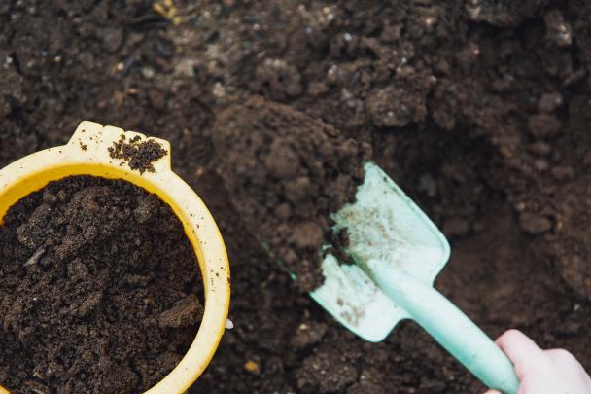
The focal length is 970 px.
**Question:** From the camera, how far is the trowel handle in centimeters? Tell me briefly.
**Answer:** 49.8 centimeters or so.

**Question:** From the camera, how far is the spot at pixel <36, 260> in centimeters? Tell me briefly.
**Answer:** 47.5 centimeters or so.

**Question:** From the camera, how far is the mint green trowel in centimeters? Tell me briefly.
**Answer:** 52.8 centimeters or so.

**Question:** From the camera, how far is the spot at pixel <567, 370> in centimeters? Tell me briefly.
**Answer:** 47.0 centimeters or so.

**Question:** From the camera, how far is the spot at pixel <488, 143> in centimeters? Tell me briefly.
**Answer:** 56.9 centimeters or so.

**Question:** From the camera, how far is the spot at pixel <60, 188> in centimeters? Tell me briefly.
**Answer:** 48.0 centimeters or so.

**Question:** What's the spatial distance between the mint green trowel at <402, 279> and the trowel handle at <449, 328> in centimeters? Tell me briefly.
**Answer:** Around 4.3 centimeters, point to point.

**Question:** Estimate the real-world distance between the spot at pixel <567, 370> and the spot at pixel <488, 143>. In centimeters, please. Tell me briefly.
**Answer:** Somewhere around 15.7 centimeters.

